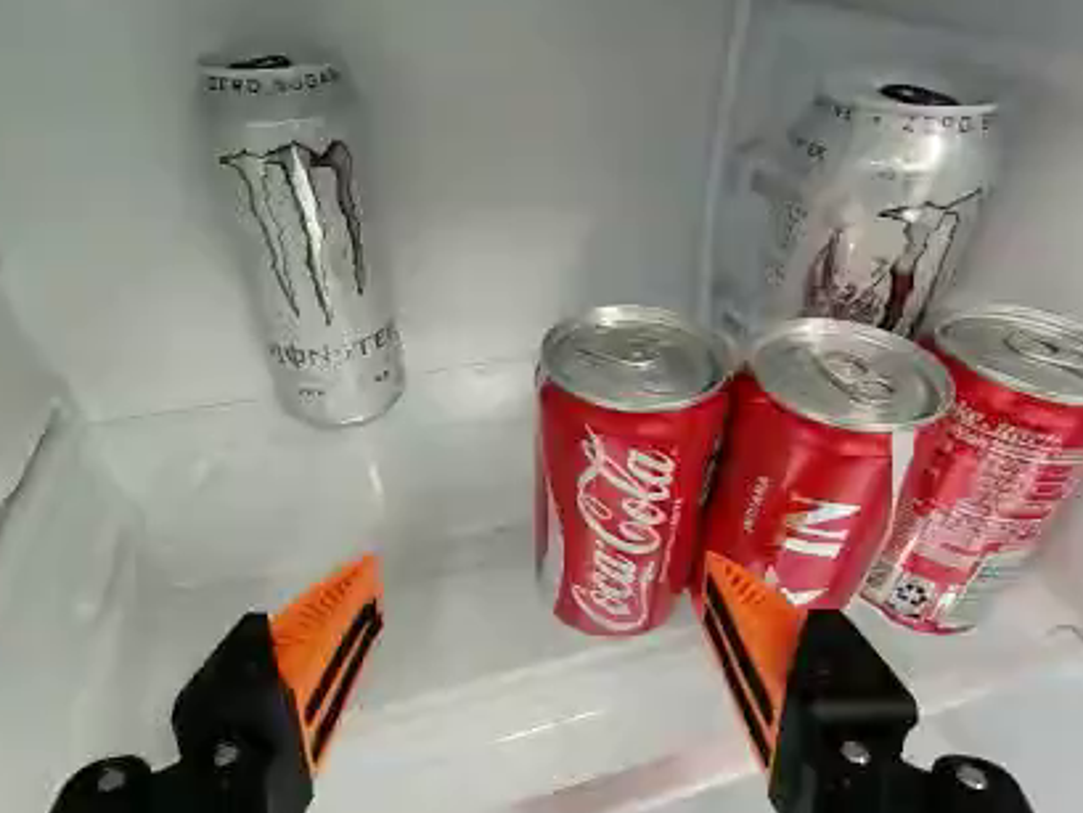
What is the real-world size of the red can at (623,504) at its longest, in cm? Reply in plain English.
I'd say 11.1 cm.
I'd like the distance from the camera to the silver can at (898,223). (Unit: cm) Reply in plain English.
That's 19.8 cm.
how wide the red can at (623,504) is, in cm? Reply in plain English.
Roughly 5.2 cm.
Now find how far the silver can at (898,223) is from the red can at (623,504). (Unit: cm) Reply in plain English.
My estimate is 12.5 cm.
